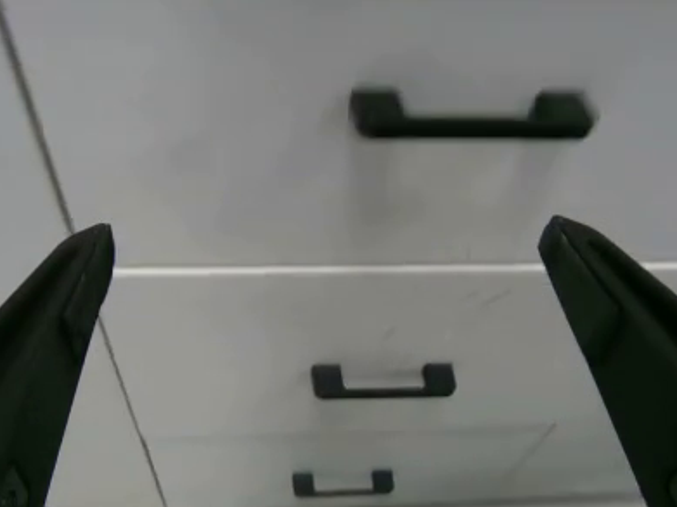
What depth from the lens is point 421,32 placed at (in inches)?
8.97

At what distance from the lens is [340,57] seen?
23.0 cm

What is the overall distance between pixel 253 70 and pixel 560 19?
0.122 metres

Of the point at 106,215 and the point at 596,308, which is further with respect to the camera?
the point at 106,215

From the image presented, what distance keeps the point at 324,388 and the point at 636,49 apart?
266mm

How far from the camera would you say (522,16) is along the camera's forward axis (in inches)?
9.06

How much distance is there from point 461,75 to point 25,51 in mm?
173

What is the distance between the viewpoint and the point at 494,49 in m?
0.238

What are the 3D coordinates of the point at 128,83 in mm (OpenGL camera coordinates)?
(-84, 68, -223)

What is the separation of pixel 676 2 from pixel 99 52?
0.738 feet

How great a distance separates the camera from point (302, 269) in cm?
32.2

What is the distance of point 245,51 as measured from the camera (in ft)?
0.724

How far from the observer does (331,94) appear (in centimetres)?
24.1

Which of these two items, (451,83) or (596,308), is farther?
(451,83)

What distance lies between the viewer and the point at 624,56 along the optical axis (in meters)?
0.252

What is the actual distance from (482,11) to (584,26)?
45 mm

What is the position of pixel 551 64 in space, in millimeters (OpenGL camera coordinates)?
(89, 79, -248)

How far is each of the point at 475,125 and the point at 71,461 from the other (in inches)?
16.91

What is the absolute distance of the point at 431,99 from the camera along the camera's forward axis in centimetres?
25.1

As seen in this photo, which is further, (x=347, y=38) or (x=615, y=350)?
(x=347, y=38)

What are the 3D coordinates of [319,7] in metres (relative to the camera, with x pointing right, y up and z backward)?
(-0.007, 0.091, -0.213)
